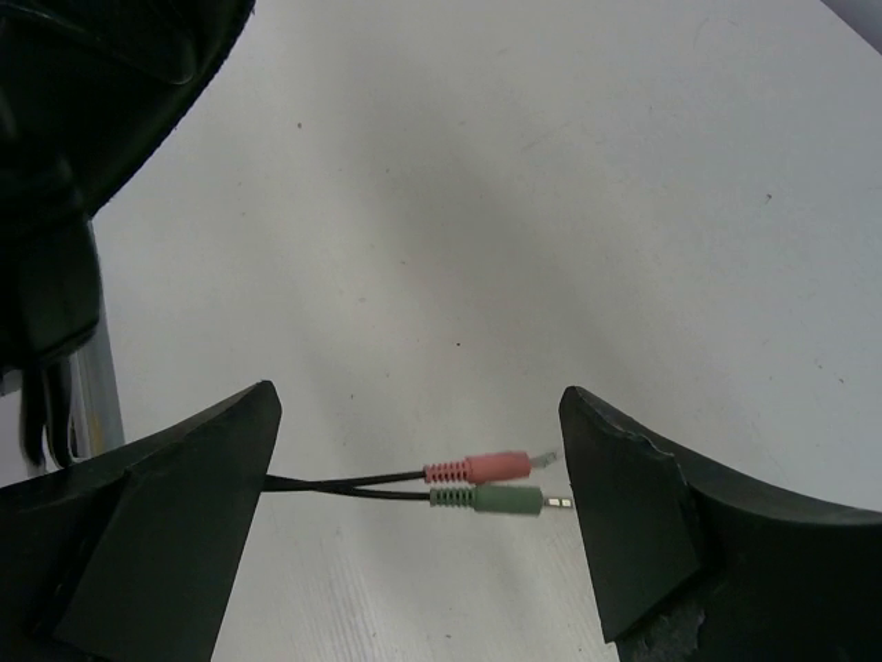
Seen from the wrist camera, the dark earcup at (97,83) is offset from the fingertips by 0.07 metres left.
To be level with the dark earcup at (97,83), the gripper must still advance 0.03 metres.
